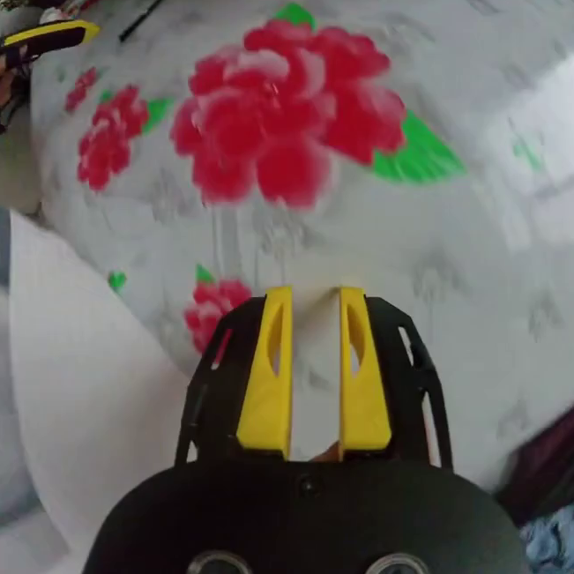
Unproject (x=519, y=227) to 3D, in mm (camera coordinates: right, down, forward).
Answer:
(166, -45, 127)

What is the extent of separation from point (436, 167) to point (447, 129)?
0.04 m

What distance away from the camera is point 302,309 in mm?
170

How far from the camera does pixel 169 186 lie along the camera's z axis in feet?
0.61

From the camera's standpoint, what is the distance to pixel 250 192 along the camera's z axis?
17.2cm

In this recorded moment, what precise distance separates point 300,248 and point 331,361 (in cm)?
8.2

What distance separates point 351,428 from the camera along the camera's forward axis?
0.06m

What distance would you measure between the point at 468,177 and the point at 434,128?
43mm

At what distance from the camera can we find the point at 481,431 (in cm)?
14.5

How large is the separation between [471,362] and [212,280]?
20.2cm

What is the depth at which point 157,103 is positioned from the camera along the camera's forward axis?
182 millimetres

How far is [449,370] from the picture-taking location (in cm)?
14.8

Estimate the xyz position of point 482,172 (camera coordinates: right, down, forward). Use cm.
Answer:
(13.6, -8.3, 13.1)

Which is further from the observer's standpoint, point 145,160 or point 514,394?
point 145,160

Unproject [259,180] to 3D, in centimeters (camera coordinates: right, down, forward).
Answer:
(-2.0, -7.6, 17.0)

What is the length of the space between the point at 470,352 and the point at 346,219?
0.13m

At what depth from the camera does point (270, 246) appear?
172 millimetres

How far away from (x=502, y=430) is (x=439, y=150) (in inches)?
9.13

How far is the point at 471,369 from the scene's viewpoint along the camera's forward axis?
0.473 ft
